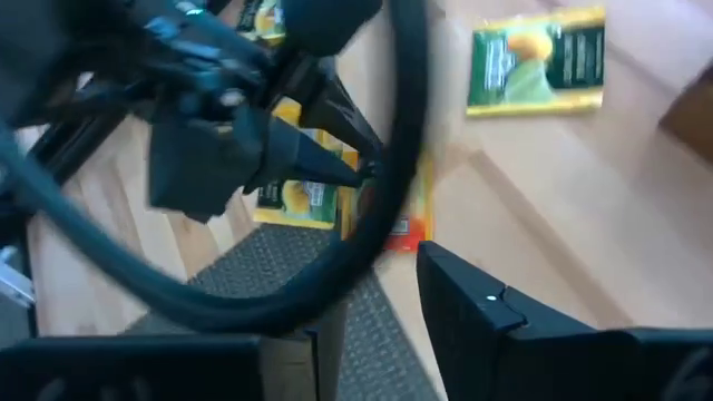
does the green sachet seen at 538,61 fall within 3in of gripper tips no
